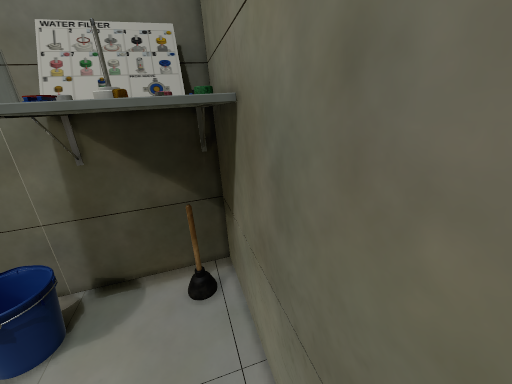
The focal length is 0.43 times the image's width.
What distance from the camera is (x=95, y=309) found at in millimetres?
1006

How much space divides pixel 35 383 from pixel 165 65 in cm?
112.2

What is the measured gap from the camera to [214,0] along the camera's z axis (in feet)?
2.18

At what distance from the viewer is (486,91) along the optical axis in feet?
0.38

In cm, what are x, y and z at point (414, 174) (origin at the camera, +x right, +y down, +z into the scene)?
(11.0, -1.2, 16.1)

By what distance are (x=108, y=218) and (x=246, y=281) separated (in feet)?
2.24

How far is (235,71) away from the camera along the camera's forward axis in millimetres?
569

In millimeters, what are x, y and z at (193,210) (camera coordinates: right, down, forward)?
(-311, 92, 1154)

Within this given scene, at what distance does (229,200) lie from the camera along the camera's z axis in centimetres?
99.5

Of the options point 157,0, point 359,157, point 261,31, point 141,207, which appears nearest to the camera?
point 359,157

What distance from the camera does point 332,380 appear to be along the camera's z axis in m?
0.33

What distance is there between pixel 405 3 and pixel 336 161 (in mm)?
130

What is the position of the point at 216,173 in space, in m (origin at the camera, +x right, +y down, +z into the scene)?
(-0.193, -0.090, 1.131)

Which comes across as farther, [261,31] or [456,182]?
[261,31]

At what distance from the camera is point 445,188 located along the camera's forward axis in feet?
0.47

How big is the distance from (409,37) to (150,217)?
1.15 m

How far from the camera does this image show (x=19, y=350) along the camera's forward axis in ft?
2.41

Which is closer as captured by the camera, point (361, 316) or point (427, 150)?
point (427, 150)

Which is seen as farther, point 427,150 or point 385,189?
point 385,189

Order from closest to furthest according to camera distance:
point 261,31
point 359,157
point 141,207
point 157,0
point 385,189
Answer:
point 385,189 < point 359,157 < point 261,31 < point 157,0 < point 141,207

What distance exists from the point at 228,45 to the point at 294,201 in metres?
0.47

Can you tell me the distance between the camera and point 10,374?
0.75 metres

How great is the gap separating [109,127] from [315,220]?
3.175 ft
